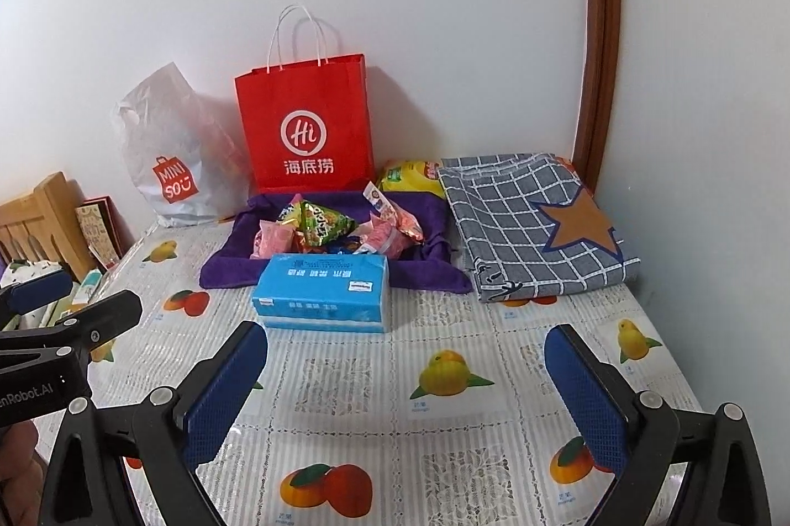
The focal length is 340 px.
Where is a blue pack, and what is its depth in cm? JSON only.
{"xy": [330, 293], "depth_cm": 36.5}
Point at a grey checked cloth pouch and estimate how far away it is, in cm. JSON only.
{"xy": [536, 235], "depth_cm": 50.4}
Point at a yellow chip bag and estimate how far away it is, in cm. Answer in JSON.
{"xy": [416, 176], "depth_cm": 64.2}
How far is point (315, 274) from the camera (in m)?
0.387
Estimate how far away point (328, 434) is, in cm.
27.4
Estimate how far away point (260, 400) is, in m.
0.300
